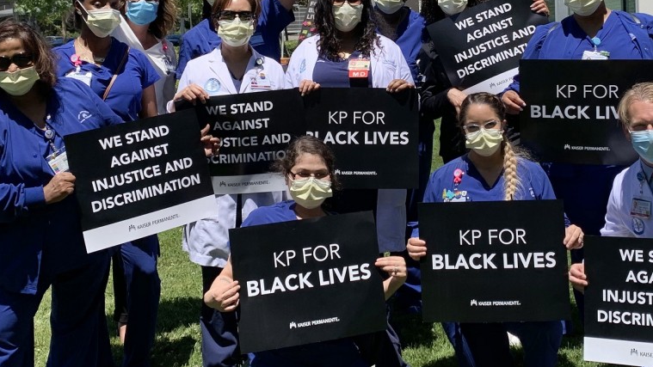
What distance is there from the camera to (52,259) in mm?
4154

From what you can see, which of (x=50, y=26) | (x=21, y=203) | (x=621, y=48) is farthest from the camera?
(x=50, y=26)

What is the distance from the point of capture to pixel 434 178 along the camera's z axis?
4709mm

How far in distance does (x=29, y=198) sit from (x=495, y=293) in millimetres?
2227

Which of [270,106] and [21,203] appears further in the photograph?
[270,106]

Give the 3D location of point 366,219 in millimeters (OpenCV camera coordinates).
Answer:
(194, 173, 4202)

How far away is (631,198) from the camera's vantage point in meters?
4.14

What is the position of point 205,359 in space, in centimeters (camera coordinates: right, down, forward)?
(-72, 106, 535)

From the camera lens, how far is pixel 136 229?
4.35m

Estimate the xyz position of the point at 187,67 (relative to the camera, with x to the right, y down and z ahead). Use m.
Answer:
(-0.81, -0.69, 5.13)

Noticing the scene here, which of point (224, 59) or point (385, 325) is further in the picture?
point (224, 59)

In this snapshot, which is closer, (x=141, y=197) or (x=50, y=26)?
(x=141, y=197)

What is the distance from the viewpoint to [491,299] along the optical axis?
4.30m

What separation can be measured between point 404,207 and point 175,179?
1526 mm

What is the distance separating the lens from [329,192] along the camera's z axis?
434cm

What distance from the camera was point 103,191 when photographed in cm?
422

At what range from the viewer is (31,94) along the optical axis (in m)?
4.15

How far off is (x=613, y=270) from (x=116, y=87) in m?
2.73

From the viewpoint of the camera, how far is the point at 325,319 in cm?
421

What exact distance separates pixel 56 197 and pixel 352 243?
137cm

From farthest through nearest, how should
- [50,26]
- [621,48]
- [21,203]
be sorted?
[50,26], [621,48], [21,203]

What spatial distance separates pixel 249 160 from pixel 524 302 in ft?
5.66

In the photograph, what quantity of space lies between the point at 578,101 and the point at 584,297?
119 centimetres
